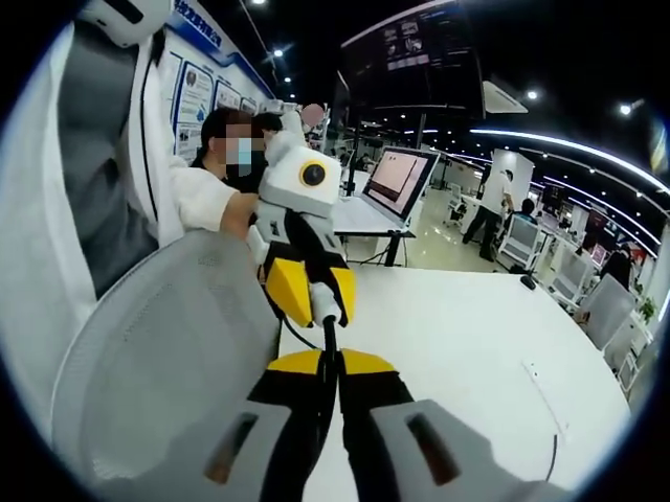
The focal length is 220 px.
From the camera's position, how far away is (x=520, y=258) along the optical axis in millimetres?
1849

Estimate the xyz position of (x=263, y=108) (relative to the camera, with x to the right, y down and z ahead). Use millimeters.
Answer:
(-1393, -2812, 3468)

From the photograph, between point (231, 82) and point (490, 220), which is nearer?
point (231, 82)

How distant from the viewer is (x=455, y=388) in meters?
0.313

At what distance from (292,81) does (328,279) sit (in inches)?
194.25

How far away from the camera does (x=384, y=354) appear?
39.0 cm

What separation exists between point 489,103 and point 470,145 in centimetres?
265.6

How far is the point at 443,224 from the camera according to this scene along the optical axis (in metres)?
4.227

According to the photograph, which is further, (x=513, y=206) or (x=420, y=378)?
(x=513, y=206)

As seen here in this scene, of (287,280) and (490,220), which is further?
(490,220)

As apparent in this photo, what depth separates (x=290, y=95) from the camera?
389.8 cm

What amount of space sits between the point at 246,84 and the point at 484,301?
3.784 meters

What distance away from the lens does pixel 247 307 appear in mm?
343

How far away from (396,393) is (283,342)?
360 mm

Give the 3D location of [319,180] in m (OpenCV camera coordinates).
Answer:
(-0.014, -0.070, 0.205)

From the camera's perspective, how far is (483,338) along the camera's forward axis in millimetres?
438

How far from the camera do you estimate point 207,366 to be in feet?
0.706
